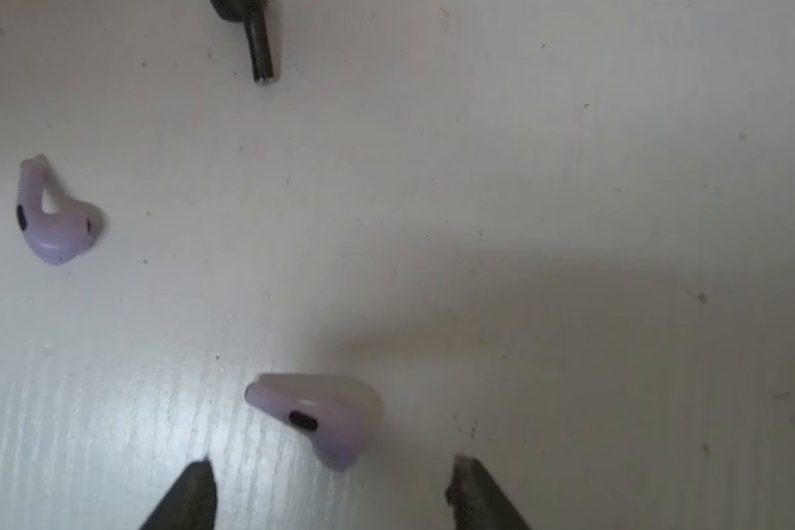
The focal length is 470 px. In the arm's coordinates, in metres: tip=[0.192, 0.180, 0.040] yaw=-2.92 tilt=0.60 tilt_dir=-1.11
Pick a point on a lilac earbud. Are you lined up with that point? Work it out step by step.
Lilac earbud: pixel (317, 415)
Spot straight below the gripper: (342, 444)
Error right in the image ≈ -0.006 m
Error up in the image ≈ 0.007 m
Image right, in the arm's axes = (cos(yaw), sin(yaw)) = (cos(-2.92), sin(-2.92)) = (-0.976, -0.220)
Image up, in the arm's axes = (-sin(yaw), cos(yaw)) = (0.220, -0.976)
Move = error right × image right + error up × image up = -0.006 × (-0.976, -0.220) + 0.007 × (0.220, -0.976) = (0.007, -0.006) m
Goal = tip + move = (0.192, 0.180) + (0.007, -0.006) = (0.199, 0.174) m
Distance to move = √(0.007² + (-0.006)²) = 0.009 m
Lined up (within 0.02 m)? 0.009 < 0.02, so yes
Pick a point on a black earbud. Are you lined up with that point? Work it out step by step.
Black earbud: pixel (244, 7)
Spot straight below the gripper: (342, 444)
Error right in the image ≈ -0.025 m
Error up in the image ≈ 0.106 m
Image right, in the arm's axes = (cos(yaw), sin(yaw)) = (cos(-2.92), sin(-2.92)) = (-0.976, -0.220)
Image up, in the arm's axes = (-sin(yaw), cos(yaw)) = (0.220, -0.976)
Move = error right × image right + error up × image up = -0.025 × (-0.976, -0.220) + 0.106 × (0.220, -0.976) = (0.048, -0.098) m
Goal = tip + move = (0.192, 0.180) + (0.048, -0.098) = (0.240, 0.082) m
Distance to move = √(0.048² + (-0.098)²) = 0.109 m
Lined up (within 0.02 m)? 0.109 ≥ 0.02, so no
